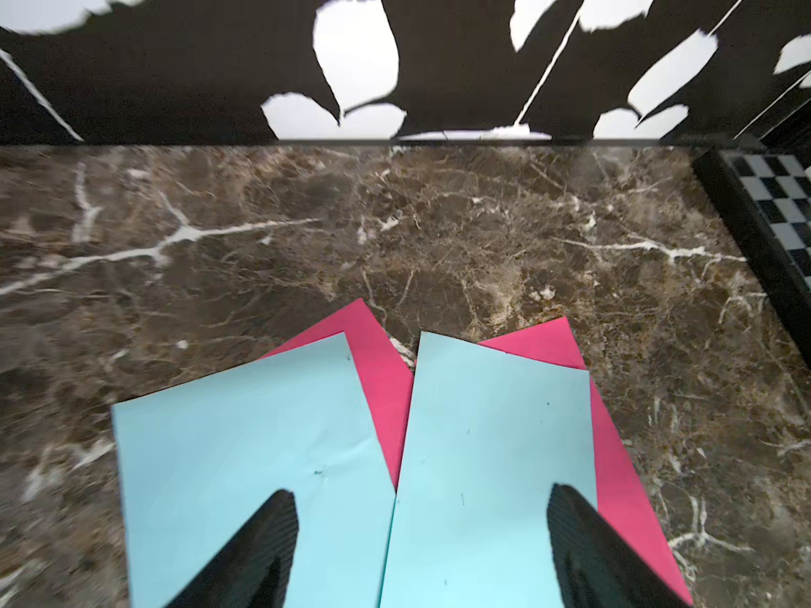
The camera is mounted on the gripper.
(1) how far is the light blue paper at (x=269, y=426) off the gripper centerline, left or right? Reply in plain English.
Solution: Looks like 10.0 centimetres left.
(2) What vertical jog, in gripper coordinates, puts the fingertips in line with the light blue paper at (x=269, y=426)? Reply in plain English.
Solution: Move 8.7 centimetres down.
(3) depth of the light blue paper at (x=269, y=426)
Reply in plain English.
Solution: Its depth is about 23.5 centimetres.
